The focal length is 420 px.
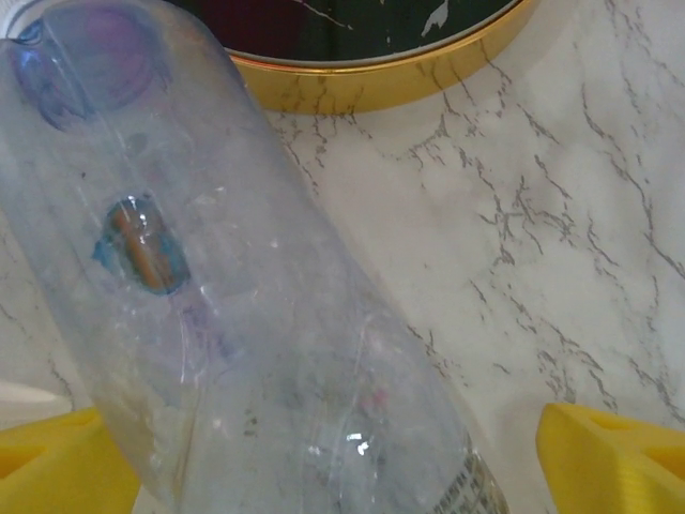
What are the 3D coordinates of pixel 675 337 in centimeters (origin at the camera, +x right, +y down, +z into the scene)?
(9.1, 2.1, 11.4)

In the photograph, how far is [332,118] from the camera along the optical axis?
4.90 inches

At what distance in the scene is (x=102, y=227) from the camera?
0.237 ft

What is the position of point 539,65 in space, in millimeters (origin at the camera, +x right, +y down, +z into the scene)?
(61, -60, 128)

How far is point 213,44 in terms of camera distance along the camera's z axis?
3.40 inches

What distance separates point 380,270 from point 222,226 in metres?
0.06

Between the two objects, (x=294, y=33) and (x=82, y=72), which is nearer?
(x=82, y=72)

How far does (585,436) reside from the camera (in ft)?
0.25

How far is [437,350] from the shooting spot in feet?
0.37

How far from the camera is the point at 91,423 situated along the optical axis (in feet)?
0.25

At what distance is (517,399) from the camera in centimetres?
11.1

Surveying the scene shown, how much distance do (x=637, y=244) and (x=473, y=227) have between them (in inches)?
1.84

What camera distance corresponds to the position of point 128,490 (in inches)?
3.37

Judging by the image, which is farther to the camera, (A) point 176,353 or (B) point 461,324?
(B) point 461,324

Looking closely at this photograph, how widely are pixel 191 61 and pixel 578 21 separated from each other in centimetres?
12.1

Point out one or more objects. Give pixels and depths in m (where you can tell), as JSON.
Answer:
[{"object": "marble table", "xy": [557, 236], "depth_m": 0.118}, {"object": "gold-rimmed black disc", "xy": [375, 70], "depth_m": 0.107}, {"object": "clear plastic bottle", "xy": [246, 321]}]

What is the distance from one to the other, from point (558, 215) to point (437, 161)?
38mm
